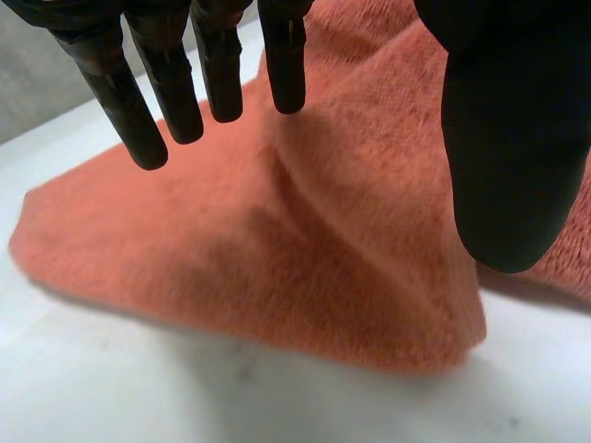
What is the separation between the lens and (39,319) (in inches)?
9.18

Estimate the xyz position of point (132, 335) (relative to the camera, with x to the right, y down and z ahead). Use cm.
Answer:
(-8.7, 6.1, 20.6)

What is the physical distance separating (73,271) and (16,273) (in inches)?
2.43

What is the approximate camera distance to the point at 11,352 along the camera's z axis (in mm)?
218

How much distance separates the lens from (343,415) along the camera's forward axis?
0.155 metres

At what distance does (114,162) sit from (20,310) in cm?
16.2

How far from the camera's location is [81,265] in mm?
257

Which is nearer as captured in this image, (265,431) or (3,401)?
(265,431)

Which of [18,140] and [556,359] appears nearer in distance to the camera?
[556,359]

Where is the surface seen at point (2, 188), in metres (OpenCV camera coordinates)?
(-0.331, -0.037, 0.434)

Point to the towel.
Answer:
(299, 253)

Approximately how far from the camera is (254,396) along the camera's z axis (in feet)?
0.549

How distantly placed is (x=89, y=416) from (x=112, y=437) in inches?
0.72

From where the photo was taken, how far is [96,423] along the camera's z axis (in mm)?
173

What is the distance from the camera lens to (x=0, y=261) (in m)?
0.299

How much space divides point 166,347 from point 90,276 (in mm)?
87

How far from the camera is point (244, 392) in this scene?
169 millimetres

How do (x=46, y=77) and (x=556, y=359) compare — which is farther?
(x=46, y=77)
